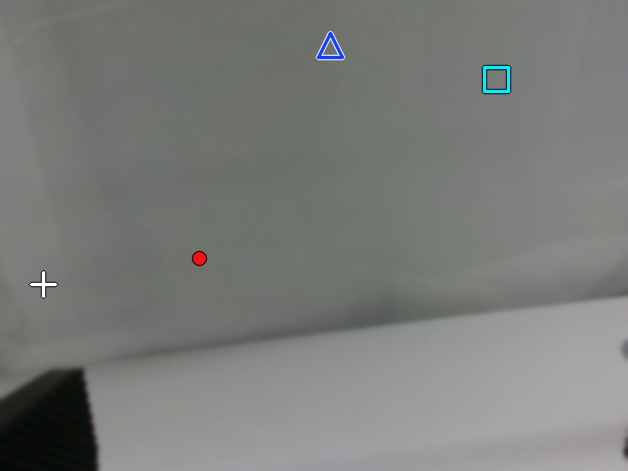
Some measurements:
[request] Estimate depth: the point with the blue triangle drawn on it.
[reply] 0.535m
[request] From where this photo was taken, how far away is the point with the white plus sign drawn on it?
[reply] 0.599m
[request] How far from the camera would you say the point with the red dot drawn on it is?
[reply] 0.596m
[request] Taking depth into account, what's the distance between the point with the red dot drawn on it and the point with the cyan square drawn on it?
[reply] 0.304m
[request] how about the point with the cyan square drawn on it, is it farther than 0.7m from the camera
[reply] No
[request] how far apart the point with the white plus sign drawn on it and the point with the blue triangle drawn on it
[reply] 0.331m
